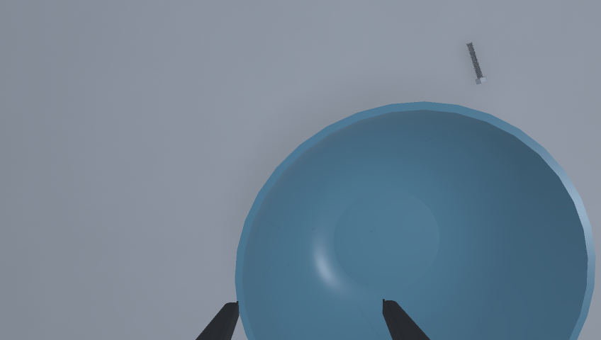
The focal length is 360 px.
The estimated depth of the bowl at (417, 233) from the camera is 19 centimetres.
The estimated depth of the bolt at (476, 65) from the camera is 18 centimetres.
The distance of the bowl at (417, 233) from the bolt at (476, 65) is about 9 centimetres.
